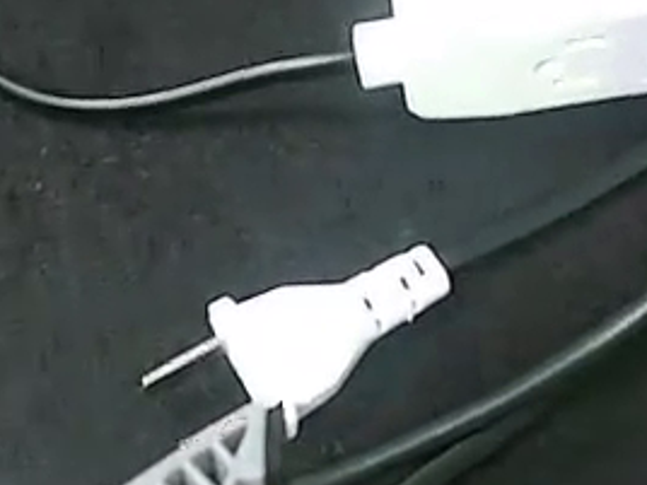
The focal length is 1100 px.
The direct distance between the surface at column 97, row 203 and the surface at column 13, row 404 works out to 3.8 cm.
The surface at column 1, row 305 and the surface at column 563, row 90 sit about 10.4 cm from each other.
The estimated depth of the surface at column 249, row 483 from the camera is 10.7 cm.
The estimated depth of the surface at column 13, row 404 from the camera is 18.4 cm.
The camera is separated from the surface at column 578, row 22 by 17.4 cm.
